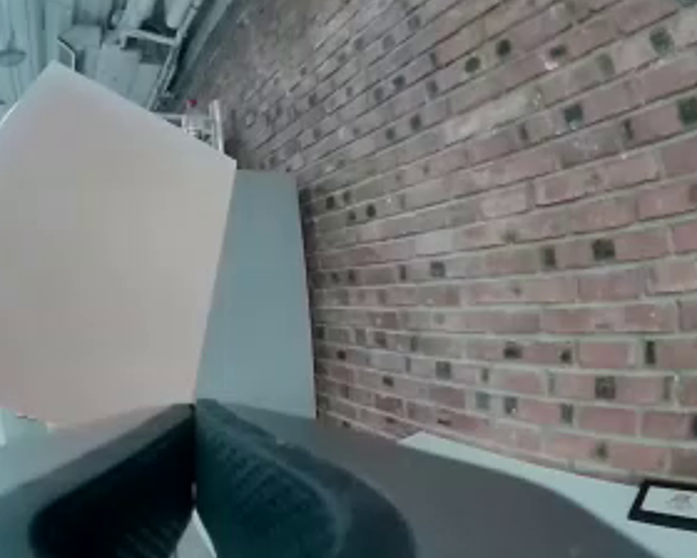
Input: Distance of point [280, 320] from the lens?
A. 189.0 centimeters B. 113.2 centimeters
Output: B
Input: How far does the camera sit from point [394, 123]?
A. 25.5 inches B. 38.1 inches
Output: B
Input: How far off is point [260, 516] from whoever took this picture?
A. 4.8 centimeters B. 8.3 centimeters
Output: B
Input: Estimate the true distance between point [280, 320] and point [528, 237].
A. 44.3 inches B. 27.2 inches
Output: B
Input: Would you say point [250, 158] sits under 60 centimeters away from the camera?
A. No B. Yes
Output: A
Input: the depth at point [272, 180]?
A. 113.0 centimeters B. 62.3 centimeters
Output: A
